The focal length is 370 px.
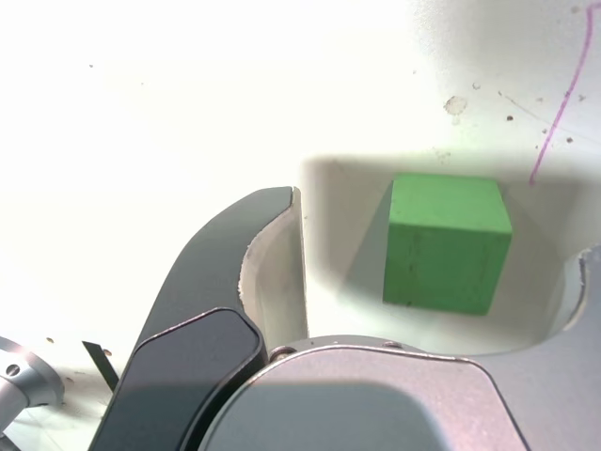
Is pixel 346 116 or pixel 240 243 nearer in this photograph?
pixel 240 243

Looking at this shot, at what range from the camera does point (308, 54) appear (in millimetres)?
140

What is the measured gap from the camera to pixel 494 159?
0.471ft

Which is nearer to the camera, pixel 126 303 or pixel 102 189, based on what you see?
pixel 102 189

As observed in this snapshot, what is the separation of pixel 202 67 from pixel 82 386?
37.3 cm

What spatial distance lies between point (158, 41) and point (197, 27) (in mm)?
20

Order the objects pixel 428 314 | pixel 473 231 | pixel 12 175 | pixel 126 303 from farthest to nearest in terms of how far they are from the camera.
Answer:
pixel 126 303
pixel 12 175
pixel 428 314
pixel 473 231

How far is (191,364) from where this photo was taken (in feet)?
0.211

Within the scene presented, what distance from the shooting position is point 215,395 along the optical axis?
60mm

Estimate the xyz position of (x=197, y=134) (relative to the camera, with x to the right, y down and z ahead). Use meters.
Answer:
(-0.049, -0.043, 0.174)

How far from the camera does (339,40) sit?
135 millimetres

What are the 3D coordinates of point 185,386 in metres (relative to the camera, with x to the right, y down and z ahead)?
(-0.019, 0.027, 0.061)

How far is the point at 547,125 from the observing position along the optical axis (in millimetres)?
132

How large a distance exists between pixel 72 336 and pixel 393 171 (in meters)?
0.317

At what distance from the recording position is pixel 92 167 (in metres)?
0.204

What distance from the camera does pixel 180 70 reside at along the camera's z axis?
0.158 m

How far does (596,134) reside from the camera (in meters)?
0.130

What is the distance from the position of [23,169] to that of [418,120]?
0.228m

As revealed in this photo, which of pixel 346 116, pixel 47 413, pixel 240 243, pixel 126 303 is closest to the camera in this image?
pixel 240 243

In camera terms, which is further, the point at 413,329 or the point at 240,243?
the point at 413,329

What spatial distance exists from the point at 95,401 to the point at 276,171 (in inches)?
14.57

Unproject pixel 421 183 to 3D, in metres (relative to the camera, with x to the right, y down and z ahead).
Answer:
(0.048, -0.016, 0.145)

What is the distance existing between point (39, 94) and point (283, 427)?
21.0 cm
